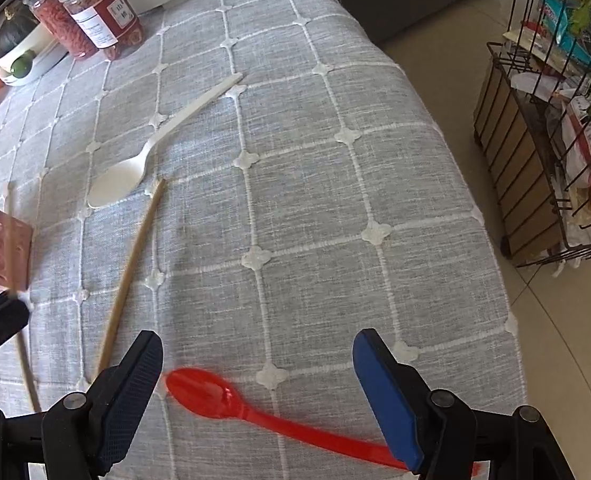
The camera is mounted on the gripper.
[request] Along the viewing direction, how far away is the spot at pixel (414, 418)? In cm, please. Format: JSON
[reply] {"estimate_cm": 6.9}
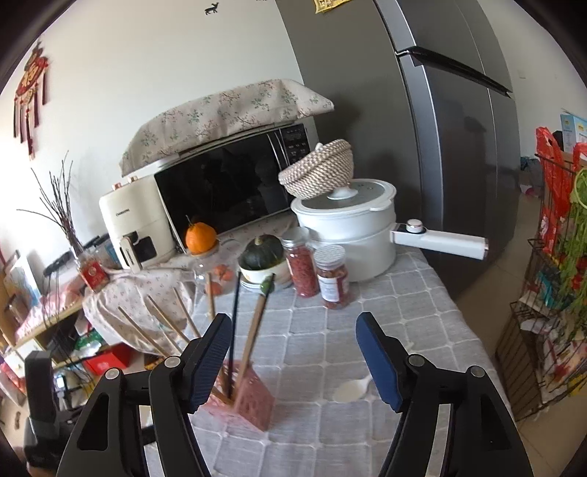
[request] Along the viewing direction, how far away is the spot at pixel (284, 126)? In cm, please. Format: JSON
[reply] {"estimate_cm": 55.2}
